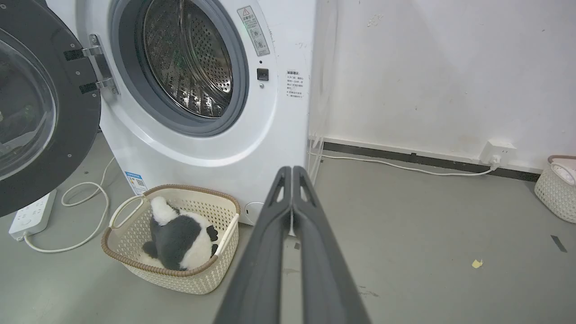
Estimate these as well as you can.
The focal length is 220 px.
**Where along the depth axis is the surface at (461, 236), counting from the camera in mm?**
713 millimetres

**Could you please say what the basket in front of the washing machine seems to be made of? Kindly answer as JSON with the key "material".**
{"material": "plastic"}

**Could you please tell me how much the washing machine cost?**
Sorry, the photo can't show that.

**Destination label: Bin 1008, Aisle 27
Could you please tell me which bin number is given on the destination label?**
Bin 1008

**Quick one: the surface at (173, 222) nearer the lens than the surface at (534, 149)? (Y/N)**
Y

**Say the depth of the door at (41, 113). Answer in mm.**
455 millimetres

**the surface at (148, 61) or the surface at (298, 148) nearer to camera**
the surface at (298, 148)

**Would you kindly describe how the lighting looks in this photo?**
The scene is brightly and fairly evenly lit, with a slightly hazy look.

